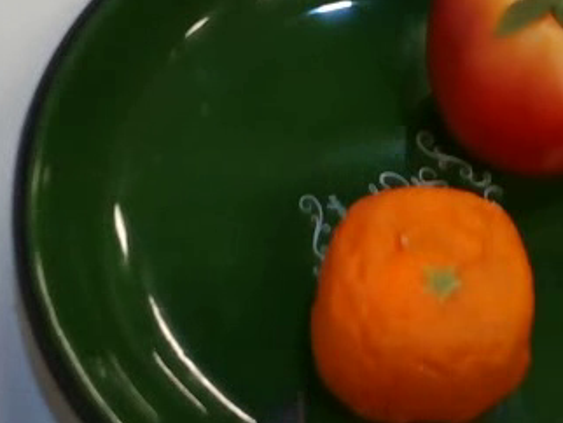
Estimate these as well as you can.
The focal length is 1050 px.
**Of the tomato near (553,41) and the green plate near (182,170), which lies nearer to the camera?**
The tomato.

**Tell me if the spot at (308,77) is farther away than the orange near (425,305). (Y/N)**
Y.

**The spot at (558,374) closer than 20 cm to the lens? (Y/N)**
N.

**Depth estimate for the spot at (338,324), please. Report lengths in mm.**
Approx. 275 mm.

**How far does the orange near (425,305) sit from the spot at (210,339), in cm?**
Approx. 7.6 cm.

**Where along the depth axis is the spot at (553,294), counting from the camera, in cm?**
Approx. 31.5 cm.

